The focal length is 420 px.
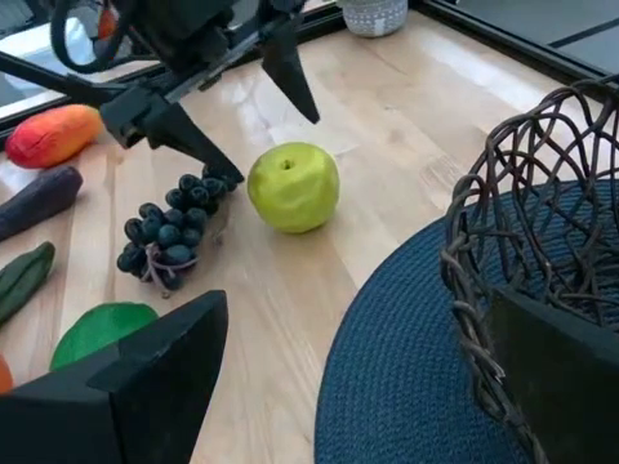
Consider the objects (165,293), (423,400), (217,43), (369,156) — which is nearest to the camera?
(423,400)

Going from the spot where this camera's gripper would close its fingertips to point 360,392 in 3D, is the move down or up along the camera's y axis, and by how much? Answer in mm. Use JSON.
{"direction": "down", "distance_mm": 78}

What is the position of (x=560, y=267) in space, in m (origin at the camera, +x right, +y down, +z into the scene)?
(0.163, 0.023, 0.266)

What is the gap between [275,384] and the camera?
0.27 meters

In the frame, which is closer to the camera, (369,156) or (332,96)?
(369,156)

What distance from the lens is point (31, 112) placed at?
62.2cm

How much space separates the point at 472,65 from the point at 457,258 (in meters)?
0.40

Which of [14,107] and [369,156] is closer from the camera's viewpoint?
[369,156]

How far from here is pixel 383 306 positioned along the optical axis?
28.9 centimetres

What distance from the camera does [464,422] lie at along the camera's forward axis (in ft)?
0.74

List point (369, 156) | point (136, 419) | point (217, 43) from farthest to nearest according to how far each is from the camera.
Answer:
1. point (369, 156)
2. point (217, 43)
3. point (136, 419)

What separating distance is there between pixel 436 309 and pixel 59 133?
1.606 feet

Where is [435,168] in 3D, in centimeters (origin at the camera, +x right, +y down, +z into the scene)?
(11.5, -5.8, 37.9)

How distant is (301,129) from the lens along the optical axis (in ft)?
1.55

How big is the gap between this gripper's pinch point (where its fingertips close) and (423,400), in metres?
0.16

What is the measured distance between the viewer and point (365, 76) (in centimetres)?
52.6

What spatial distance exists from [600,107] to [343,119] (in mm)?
251

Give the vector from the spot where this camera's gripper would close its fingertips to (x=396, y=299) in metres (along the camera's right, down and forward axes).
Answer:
(0.048, 0.028, 0.181)

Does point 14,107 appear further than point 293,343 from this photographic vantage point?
Yes

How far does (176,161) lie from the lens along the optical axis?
1.583 feet

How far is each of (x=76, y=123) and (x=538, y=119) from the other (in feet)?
1.70

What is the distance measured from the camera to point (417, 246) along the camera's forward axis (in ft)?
1.05

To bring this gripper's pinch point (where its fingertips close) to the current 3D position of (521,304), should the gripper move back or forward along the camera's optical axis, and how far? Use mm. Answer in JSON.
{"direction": "back", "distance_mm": 18}

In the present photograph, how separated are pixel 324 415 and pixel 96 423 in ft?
0.69

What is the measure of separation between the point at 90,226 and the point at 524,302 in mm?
435

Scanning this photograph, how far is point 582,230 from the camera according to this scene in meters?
0.27

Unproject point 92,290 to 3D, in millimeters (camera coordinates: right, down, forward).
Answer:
(-189, 51, 364)
